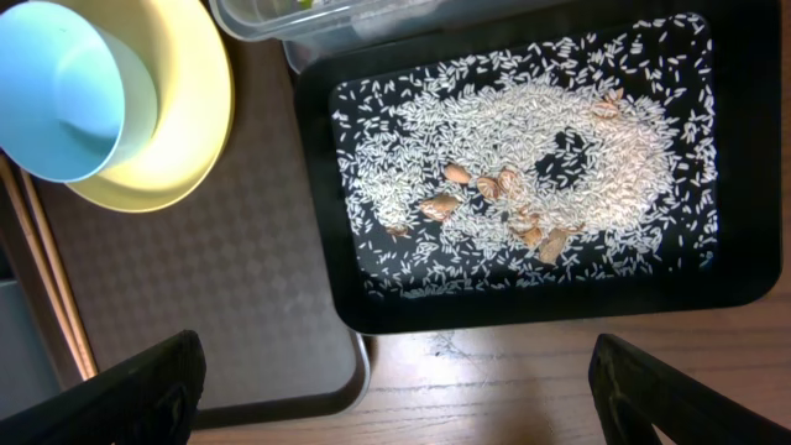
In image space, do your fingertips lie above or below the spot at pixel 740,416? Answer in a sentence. The fingertips appear above the spot at pixel 740,416 in the camera image.
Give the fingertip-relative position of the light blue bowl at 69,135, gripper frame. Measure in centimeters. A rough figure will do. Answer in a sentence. Head 26 centimetres to the left, 0 centimetres up and 25 centimetres forward.
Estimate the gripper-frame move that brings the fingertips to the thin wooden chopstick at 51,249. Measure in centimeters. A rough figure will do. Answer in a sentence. The fingertips will meet the thin wooden chopstick at 51,249 after a gripper-frame move of 31 centimetres to the left, 10 centimetres down and 24 centimetres forward.
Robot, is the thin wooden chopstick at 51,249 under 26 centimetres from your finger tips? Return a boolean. False
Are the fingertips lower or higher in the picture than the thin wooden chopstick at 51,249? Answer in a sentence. In the picture, the fingertips appear lower than the thin wooden chopstick at 51,249.
